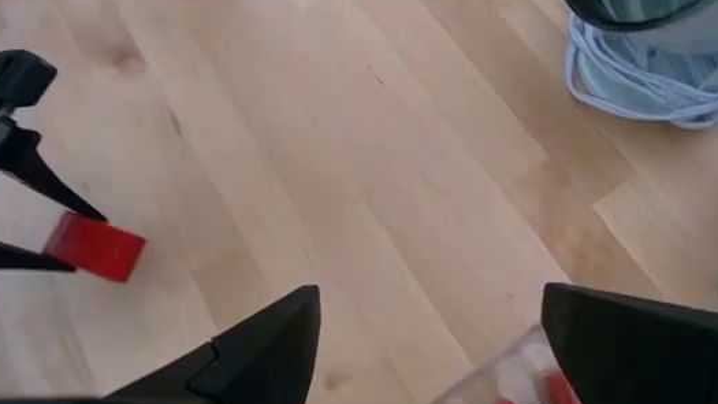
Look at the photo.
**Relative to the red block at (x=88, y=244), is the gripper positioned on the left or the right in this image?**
Right

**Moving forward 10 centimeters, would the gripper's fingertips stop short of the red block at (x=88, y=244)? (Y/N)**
Y

